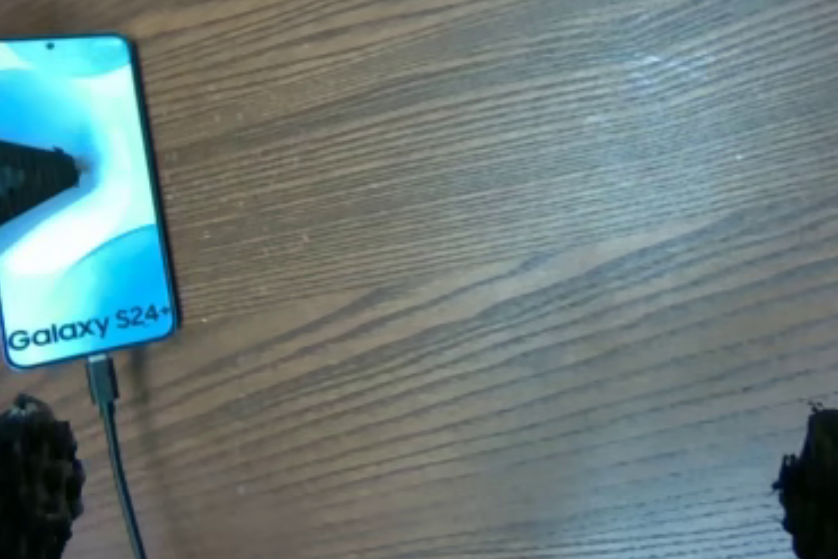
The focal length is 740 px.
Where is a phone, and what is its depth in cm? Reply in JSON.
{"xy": [82, 284], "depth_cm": 35.5}
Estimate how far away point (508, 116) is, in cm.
32.6
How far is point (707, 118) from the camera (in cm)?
30.2
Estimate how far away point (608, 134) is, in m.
0.31
